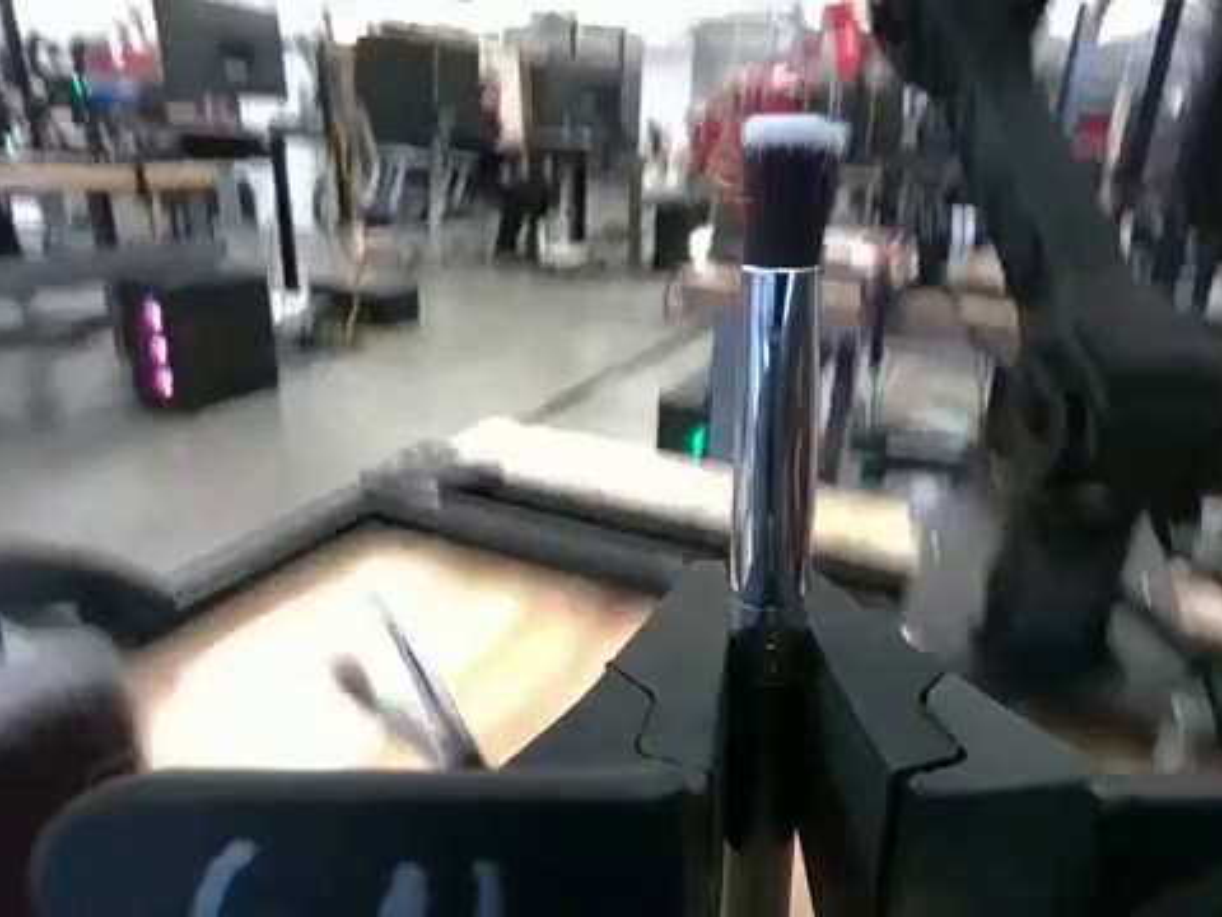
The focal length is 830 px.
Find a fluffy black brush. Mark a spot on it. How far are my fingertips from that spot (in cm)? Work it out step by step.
Where the fingertips would meet: at (764, 608), depth ≈ 11.0 cm
Fluffy black brush: at (793, 141), depth ≈ 7.1 cm
Forward = object depth - fingertip depth = 7.1 - 11.0 = -3.9 cm
Right of the fingertips ≈ -0.1 cm
Down from the fingertips ≈ -4.7 cm
Total distance = √(forward² + right² + down²) = √((-3.9)² + (-0.1)² + (-4.7)²) = 6.1 cm
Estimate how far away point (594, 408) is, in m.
2.989
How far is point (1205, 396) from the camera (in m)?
0.298
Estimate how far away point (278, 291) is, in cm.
358.8
